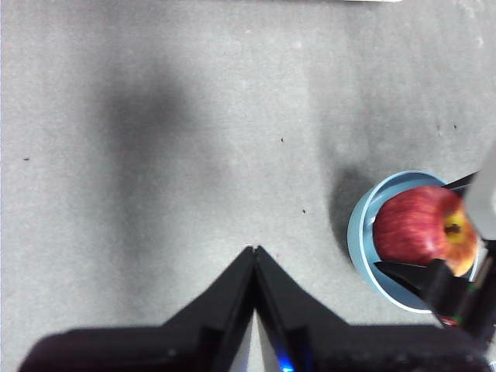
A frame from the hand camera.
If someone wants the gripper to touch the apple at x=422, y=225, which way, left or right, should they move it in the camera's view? Right
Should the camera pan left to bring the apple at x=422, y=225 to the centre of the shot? No
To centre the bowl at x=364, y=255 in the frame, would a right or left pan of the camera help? Right
